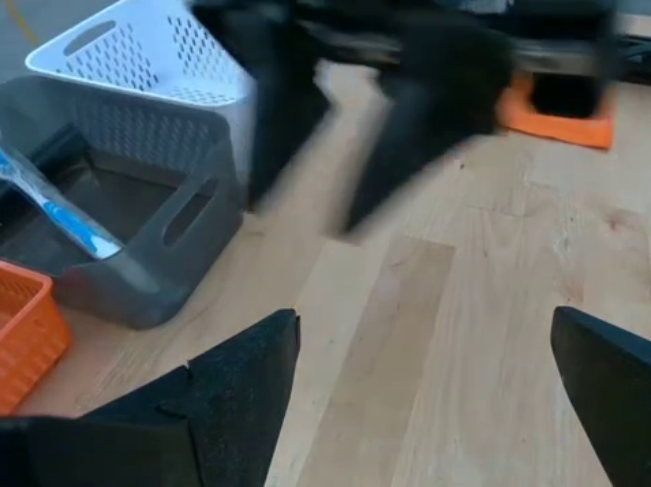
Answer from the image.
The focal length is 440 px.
**Question:** Along the approach axis, how far is the light-blue toothbrush located at (73,221) ahead of the jaws in millimeters? Roughly is fine. Reply in plain English.
**Answer:** 194 millimetres ahead.

**Question:** Relative to the gripper, is the grey bin located at (134,153) on the left?
**Answer:** yes

**Question:** Tell me the up/down offset of the orange slotted plastic bin located at (6,337) relative to the end effector's line of sight in the wrist image. (in millimeters) Roughly is fine. Reply in plain English.
**Answer:** Just 67 millimetres down.

**Question:** Is the light-blue toothbrush located at (73,221) on the left or right of the gripper as seen in the photo? Reply in plain English.
**Answer:** I'm going with left.

**Question:** What lateral offset separates the orange slotted plastic bin located at (6,337) from the gripper's fingertips in millimeters? Roughly is fine. Reply in plain English.
**Answer:** 206 millimetres to the left, roughly.

**Question:** How far ahead of your fingertips is the orange slotted plastic bin located at (6,337), counting only the way the gripper faces in millimeters? Roughly is fine. Reply in plain English.
**Answer:** About 100 millimetres.

